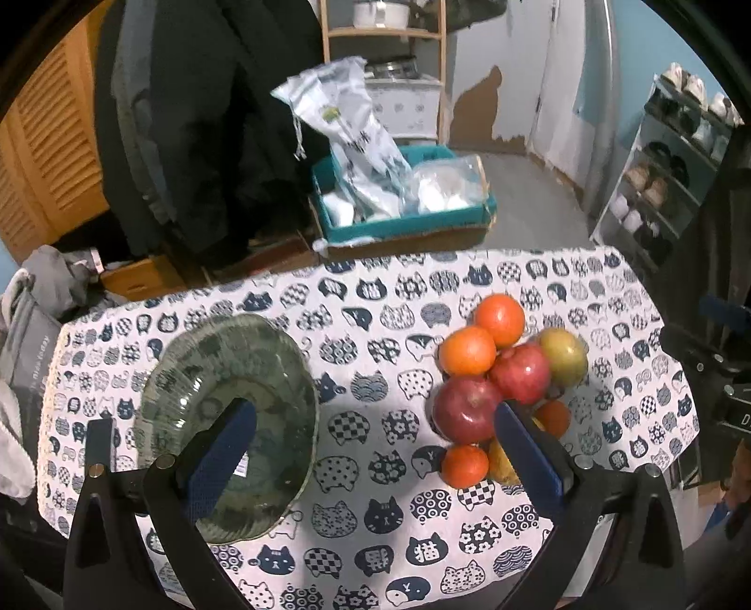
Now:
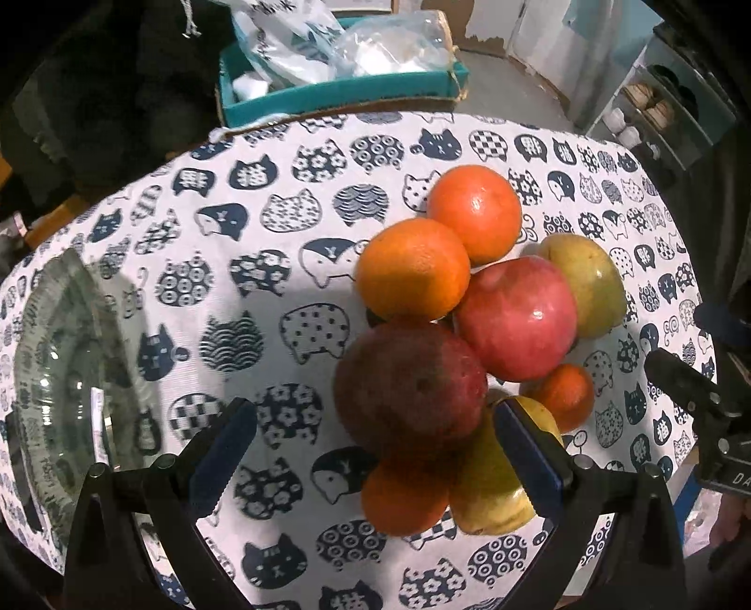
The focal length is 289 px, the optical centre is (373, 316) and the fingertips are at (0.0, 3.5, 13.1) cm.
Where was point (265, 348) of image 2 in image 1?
[389, 391]
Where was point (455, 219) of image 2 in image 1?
[488, 325]
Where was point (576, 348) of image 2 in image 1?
[563, 394]
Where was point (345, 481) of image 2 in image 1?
[429, 464]
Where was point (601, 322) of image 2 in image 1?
[570, 376]
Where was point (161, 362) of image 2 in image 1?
[323, 394]
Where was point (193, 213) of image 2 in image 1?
[340, 310]
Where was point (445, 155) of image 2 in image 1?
[482, 283]
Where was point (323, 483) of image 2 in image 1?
[417, 465]
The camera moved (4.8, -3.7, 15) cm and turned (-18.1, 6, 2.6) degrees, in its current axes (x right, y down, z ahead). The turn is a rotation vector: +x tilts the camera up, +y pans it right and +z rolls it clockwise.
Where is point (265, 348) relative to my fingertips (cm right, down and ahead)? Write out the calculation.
Match in image 1: (389, 391)
Lens distortion: small
With the camera's turn undone = (389, 391) rotated by (18.1, -6, -2.6) degrees = (360, 298)
Parallax in x = 360 - 265 = 95 px
Pixels from centre = 360 - 373 = -13 px
Depth = (focal length × move right - pixels from centre × move ahead) / parallax = (289 × 4.8 - (-13) × 15) / 95 = (1387.2 - (-195)) / 95 = 1582.2 / 95 = 16.7 cm
Right of the camera ≈ -6.5 cm
Down from the camera ≈ 1.9 cm
Offset = (right, down, depth) - fingertips = (-6.5, 1.9, 16.7) - (0.0, 3.5, 13.1) = (-6.5, -1.6, 3.6) cm
Would closing now pinch that exact spot? no
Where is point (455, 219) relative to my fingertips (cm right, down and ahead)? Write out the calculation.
Match in image 1: (488, 325)
Lens distortion: small
With the camera's turn undone = (488, 325) rotated by (18.1, -6, -2.6) degrees = (456, 228)
Parallax in y = 228 - 219 = 9 px, too small to triangulate
Depth ≈ 15.3 cm
Right of the camera ≈ 4.7 cm
Down from the camera ≈ -5.5 cm
Offset = (right, down, depth) - fingertips = (4.7, -5.5, 15.3) - (0.0, 3.5, 13.1) = (4.7, -9.0, 2.2) cm
Would closing now pinch that exact spot? no
